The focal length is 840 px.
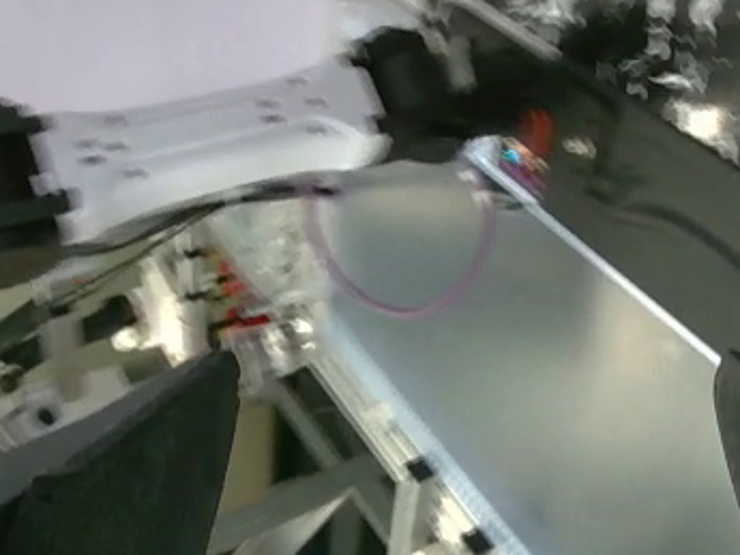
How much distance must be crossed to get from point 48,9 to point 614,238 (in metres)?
0.52

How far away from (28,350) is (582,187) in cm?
83.9

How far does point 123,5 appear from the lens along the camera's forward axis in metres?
0.78

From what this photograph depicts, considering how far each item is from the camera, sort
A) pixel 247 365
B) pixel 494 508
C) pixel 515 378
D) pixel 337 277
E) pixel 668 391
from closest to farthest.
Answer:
1. pixel 668 391
2. pixel 515 378
3. pixel 494 508
4. pixel 337 277
5. pixel 247 365

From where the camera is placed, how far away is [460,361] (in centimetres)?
81.6

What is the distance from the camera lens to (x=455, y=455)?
871mm

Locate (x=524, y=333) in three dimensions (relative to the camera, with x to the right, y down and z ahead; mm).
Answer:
(133, 48, 714)

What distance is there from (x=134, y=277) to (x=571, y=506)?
1.07m

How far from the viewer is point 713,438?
1.815 ft

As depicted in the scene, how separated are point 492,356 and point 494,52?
0.28 m

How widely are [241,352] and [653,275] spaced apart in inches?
26.86

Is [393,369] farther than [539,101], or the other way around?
[393,369]

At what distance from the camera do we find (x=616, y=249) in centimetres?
58.7

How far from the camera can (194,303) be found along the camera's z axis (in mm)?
1510

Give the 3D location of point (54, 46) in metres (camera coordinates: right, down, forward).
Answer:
(-0.273, -0.203, 0.768)

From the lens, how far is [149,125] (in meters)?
0.49

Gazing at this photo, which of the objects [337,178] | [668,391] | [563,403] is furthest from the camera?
[337,178]

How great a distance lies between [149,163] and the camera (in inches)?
18.75

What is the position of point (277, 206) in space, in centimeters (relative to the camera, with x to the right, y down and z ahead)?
(-11.4, -9.0, 108.7)

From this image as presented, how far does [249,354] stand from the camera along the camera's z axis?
3.724ft

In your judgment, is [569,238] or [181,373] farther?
[569,238]

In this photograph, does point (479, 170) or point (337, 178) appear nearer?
point (479, 170)

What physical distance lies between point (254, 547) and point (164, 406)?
8.286 feet
